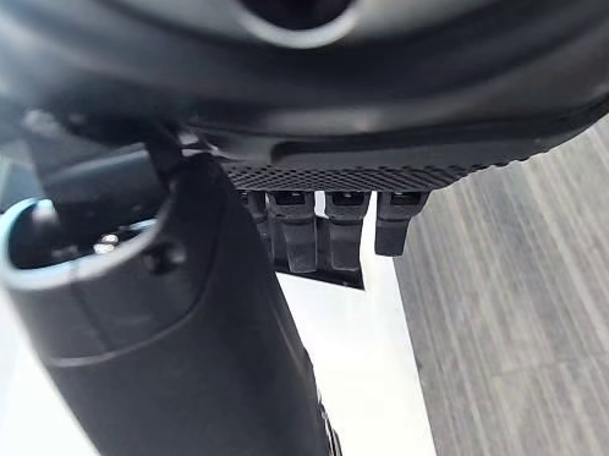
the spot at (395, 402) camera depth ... 26.9 inches
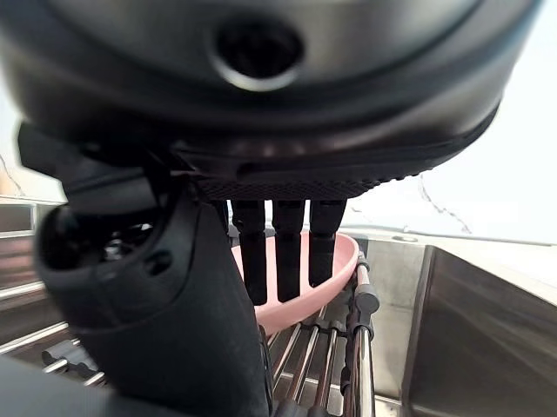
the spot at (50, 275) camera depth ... 1.9 inches
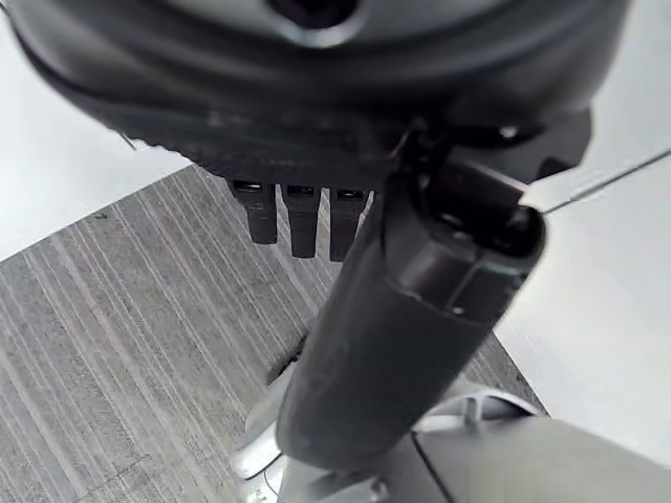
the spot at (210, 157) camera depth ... 2.5 inches
